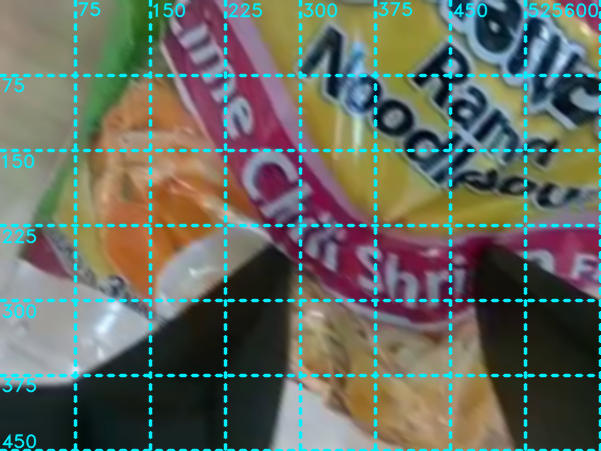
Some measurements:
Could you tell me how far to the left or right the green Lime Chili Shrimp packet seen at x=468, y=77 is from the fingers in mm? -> That's 10 millimetres to the right.
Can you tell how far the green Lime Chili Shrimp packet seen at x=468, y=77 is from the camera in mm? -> The green Lime Chili Shrimp packet seen at x=468, y=77 sits about 88 millimetres away.
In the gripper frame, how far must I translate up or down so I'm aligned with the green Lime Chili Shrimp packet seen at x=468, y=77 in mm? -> Nudge it 38 millimetres up.
